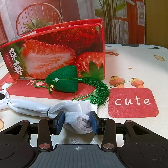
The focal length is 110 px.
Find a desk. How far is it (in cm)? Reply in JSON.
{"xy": [147, 68], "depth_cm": 27.0}
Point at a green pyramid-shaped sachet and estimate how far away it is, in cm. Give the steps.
Location: (64, 81)
Edges: (45, 80), (78, 78)
Size in the image = √((78 − 45)² + (80 − 78)²) = 33 px
Physical size ≈ 7.2 cm
Depth = focal length × physical size ÷ size in the image = 110 × 7.2 ÷ 33 = 24.0 cm
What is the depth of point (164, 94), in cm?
18.2
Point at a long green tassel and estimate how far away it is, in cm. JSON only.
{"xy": [96, 91], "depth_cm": 22.3}
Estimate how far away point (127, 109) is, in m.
0.177
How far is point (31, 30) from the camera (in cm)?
68.1
